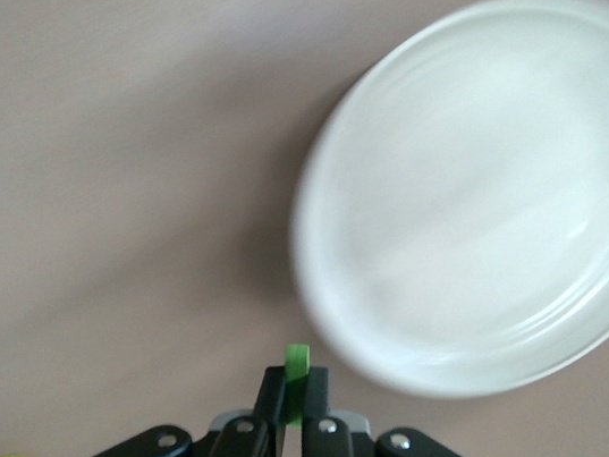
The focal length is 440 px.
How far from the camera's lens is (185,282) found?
0.750ft

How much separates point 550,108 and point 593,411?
8.34 inches

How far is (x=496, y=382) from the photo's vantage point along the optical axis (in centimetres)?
23.8

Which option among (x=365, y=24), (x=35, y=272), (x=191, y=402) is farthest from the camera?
(x=191, y=402)

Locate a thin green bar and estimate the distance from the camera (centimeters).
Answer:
[294, 383], 15.0 centimeters

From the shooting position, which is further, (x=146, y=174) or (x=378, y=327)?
(x=378, y=327)

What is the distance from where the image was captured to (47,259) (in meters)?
0.22

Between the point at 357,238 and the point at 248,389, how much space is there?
0.11m

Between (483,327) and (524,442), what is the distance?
11.2 centimetres

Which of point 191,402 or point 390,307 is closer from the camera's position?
point 390,307

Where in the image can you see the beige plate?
[496,199]

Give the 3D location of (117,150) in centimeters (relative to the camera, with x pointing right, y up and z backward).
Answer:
(-8.4, 3.5, -20.3)

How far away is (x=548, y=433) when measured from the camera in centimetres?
28.7

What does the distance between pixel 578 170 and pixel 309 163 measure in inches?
5.43

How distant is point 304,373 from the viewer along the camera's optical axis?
0.15m

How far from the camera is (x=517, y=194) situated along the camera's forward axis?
21.9cm

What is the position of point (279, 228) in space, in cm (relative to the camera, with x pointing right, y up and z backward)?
(-1.2, 0.0, -22.2)

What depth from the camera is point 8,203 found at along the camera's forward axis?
0.21 m

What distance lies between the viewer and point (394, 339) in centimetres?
23.5
